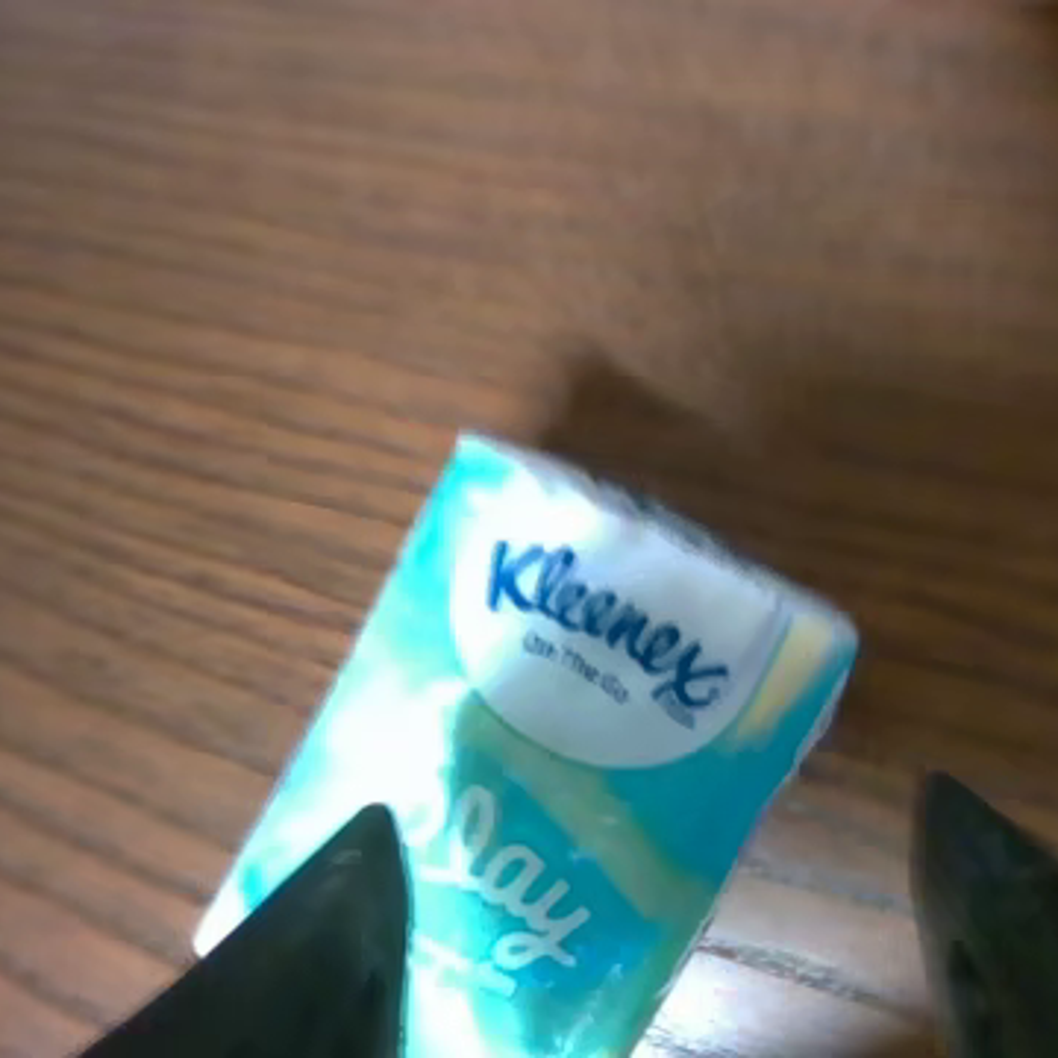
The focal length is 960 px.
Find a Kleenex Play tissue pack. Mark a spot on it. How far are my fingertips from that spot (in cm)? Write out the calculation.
Where the fingertips would meet: pixel (633, 875), depth ≈ 9.5 cm
Kleenex Play tissue pack: pixel (574, 715), depth ≈ 10.3 cm
Forward = object depth - fingertip depth = 10.3 - 9.5 = 0.8 cm
Right of the fingertips ≈ -0.6 cm
Down from the fingertips ≈ -1.4 cm
Straight-line distance = √(forward² + right² + down²) = √(0.8² + (-0.6)² + (-1.4)²) = 1.7 cm
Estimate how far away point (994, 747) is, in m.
0.123
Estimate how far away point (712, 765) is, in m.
0.102
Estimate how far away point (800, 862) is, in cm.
12.7
